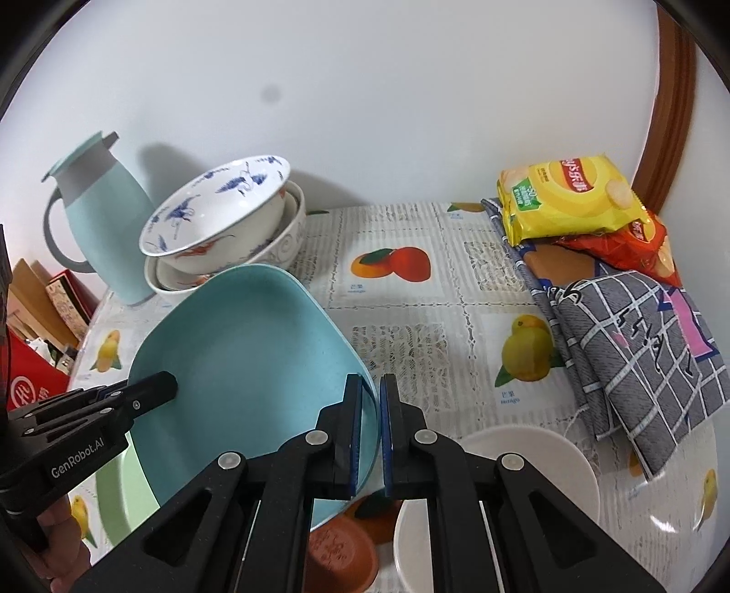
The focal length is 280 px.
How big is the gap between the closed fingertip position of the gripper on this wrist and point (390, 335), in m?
0.111

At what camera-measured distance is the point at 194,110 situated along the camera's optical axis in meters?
0.235

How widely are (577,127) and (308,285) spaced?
0.442m

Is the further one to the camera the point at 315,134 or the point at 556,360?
the point at 315,134

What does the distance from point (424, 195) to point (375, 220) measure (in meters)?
0.087

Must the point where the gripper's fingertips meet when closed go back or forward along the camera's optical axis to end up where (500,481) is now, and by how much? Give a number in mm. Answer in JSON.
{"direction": "back", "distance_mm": 71}

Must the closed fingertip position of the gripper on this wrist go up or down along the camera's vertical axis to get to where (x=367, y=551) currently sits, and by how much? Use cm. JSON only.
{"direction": "down", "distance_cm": 12.5}

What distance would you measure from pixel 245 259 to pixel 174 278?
0.087m

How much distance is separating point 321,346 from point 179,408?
0.101m

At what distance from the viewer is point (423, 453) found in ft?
0.233

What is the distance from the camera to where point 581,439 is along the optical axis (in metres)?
0.164

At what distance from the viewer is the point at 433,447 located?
0.236 feet

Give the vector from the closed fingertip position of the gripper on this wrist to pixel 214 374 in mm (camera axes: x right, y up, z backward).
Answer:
(-92, -1, -14)

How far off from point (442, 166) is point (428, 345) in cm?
25.0

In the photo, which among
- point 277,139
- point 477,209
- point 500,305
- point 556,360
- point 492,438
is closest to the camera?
point 492,438

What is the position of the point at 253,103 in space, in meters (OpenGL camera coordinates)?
(-0.142, 0.251, -0.248)

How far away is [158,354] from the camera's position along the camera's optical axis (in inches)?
5.24

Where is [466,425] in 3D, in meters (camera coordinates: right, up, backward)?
(0.072, -0.086, -0.189)

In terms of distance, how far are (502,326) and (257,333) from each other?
19.9cm

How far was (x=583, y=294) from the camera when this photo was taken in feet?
0.639

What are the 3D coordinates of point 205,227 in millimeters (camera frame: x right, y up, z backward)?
(-209, 106, -301)

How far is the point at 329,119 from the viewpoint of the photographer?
279mm

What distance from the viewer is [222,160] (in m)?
0.300

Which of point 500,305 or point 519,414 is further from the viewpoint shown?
point 500,305

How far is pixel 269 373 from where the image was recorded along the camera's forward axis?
144 mm

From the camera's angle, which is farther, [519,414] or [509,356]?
[509,356]

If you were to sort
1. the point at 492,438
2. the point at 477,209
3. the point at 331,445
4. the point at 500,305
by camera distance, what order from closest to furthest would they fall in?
the point at 331,445 → the point at 492,438 → the point at 500,305 → the point at 477,209
